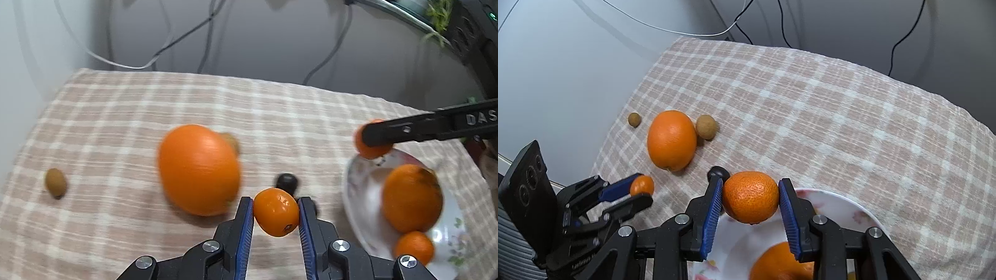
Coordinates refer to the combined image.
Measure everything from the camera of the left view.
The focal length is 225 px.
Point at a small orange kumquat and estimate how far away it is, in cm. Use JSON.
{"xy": [276, 212], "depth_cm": 10.9}
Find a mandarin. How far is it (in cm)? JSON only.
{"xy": [372, 151], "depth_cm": 17.1}
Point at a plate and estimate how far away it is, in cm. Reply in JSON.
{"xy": [356, 195], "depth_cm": 20.3}
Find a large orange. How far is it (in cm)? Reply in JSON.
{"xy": [198, 169], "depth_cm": 14.3}
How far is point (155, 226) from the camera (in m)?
0.152
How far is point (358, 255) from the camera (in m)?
0.071
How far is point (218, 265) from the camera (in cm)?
7.2
